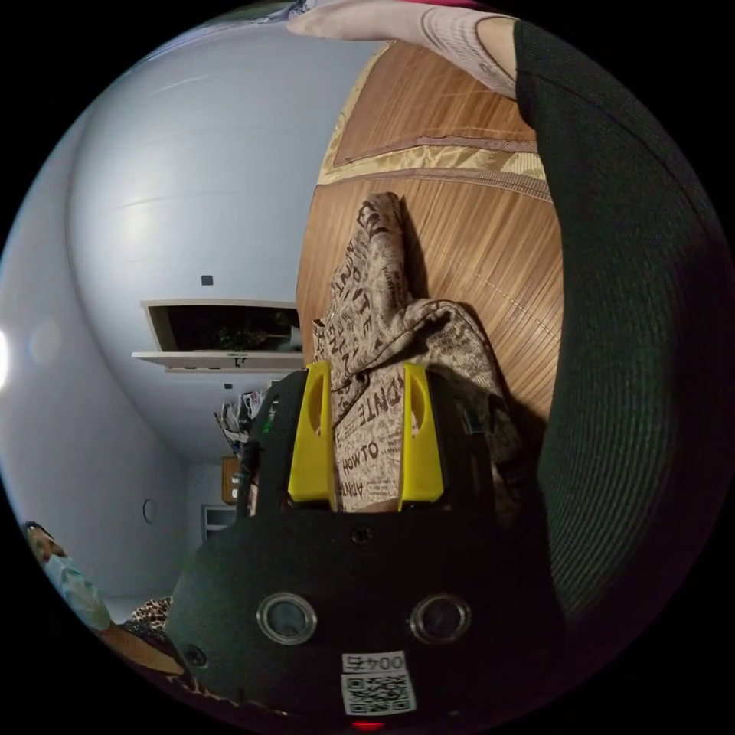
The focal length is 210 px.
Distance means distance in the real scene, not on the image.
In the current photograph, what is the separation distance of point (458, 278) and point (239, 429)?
3176 mm

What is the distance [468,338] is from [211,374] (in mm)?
2924

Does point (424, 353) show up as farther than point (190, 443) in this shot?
No

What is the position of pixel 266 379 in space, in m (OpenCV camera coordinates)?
(-1.369, 0.070, 2.644)

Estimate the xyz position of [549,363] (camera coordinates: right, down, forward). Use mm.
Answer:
(110, -6, 105)

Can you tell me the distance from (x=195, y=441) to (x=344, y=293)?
15.054ft

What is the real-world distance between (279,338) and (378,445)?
11.869ft

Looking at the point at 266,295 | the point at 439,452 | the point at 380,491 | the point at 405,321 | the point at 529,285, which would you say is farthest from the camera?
the point at 266,295

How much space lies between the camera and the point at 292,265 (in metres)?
1.656

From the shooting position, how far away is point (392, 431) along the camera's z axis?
264 mm

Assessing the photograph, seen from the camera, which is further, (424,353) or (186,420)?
(186,420)

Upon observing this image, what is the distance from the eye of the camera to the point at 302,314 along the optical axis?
43.36 inches

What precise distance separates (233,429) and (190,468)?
283.4cm

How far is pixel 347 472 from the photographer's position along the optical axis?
0.422 metres

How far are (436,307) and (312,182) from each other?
167.3cm

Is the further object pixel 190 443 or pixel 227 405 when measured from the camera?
pixel 190 443

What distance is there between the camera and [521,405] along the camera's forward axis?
0.406ft

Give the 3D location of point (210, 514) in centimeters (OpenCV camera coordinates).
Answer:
(-359.9, 316.6, 340.5)

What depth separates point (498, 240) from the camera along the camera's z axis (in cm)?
12.5

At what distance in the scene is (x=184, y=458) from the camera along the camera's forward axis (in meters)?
3.591

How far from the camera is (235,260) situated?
4.751 ft

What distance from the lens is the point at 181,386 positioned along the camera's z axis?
86.16 inches

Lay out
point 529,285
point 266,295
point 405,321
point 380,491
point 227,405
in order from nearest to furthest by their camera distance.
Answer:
point 529,285 → point 405,321 → point 380,491 → point 266,295 → point 227,405
